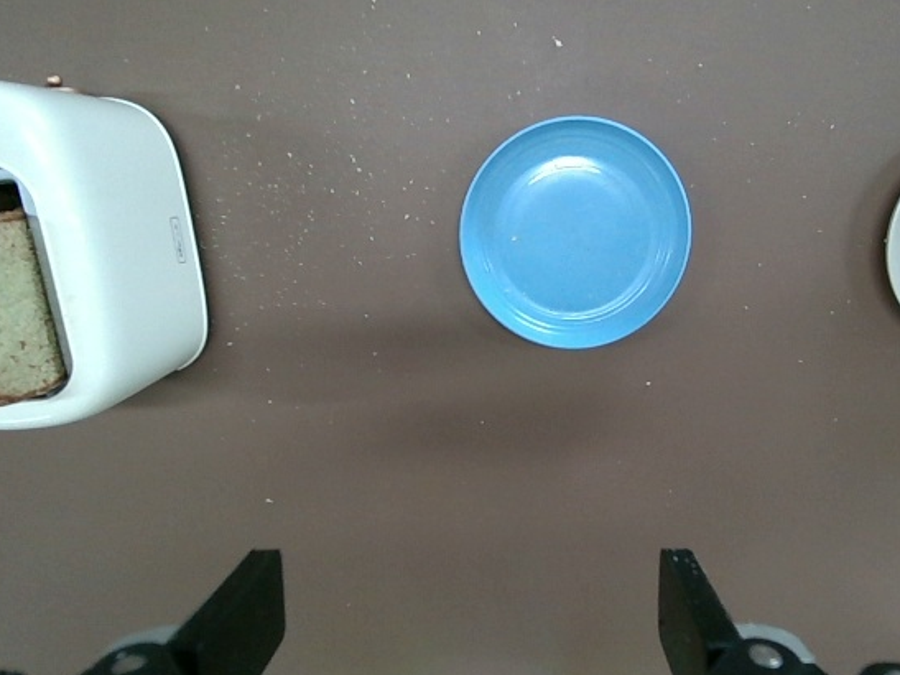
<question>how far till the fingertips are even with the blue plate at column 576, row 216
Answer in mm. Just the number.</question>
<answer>408</answer>
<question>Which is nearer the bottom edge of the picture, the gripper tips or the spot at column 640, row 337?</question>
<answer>the gripper tips</answer>
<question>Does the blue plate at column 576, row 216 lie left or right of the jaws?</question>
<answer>right</answer>
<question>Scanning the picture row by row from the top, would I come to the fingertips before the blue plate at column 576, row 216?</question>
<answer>no</answer>
